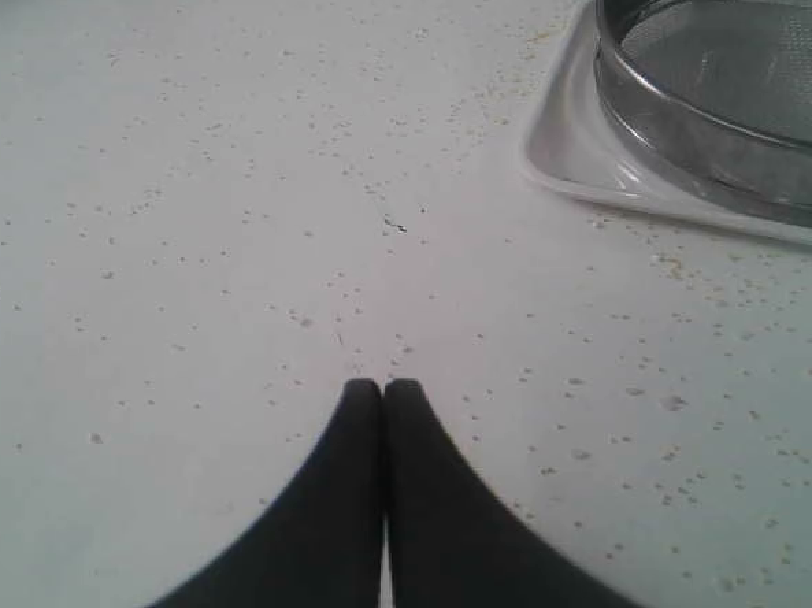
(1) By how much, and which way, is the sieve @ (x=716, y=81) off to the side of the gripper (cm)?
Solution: 17.7 cm to the right
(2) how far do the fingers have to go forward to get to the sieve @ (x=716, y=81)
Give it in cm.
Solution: Approximately 26.0 cm
